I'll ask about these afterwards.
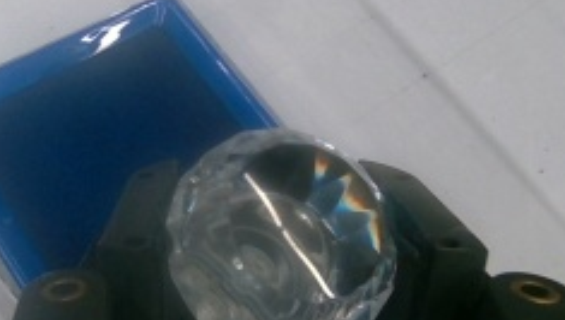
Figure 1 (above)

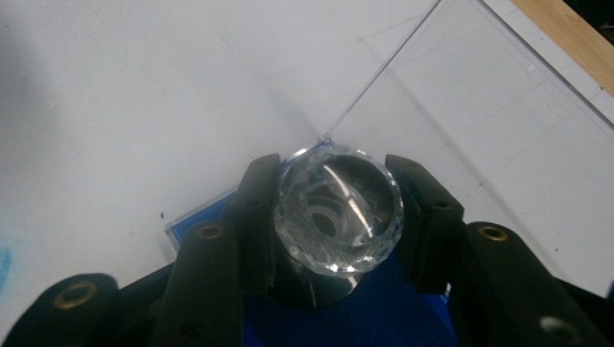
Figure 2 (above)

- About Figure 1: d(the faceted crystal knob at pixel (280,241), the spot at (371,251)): 0.015 m
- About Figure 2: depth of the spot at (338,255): 0.081 m
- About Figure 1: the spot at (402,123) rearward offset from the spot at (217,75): 0.033 m
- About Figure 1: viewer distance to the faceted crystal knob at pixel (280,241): 0.082 m
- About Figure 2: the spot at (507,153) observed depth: 0.197 m
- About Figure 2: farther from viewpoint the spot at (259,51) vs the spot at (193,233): The spot at (259,51)
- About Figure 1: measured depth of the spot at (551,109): 0.213 m
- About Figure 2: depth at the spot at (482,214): 0.176 m
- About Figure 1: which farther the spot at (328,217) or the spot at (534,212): The spot at (534,212)
